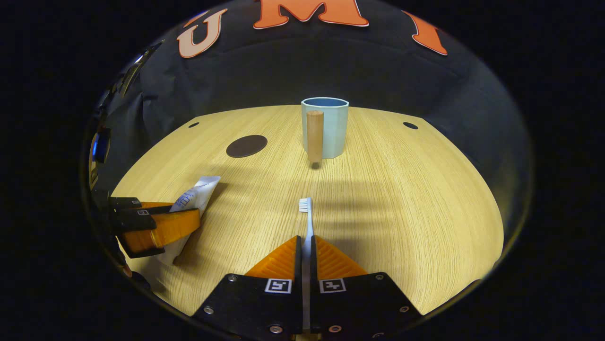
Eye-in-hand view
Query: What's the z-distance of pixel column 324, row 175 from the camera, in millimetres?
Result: 219 mm
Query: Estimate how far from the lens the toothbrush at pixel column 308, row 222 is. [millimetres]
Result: 161 mm
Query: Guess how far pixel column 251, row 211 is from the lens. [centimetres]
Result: 17.5 cm
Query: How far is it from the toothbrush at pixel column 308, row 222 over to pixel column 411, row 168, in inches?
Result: 8.4 in
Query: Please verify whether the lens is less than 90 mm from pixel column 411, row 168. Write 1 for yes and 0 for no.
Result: 0
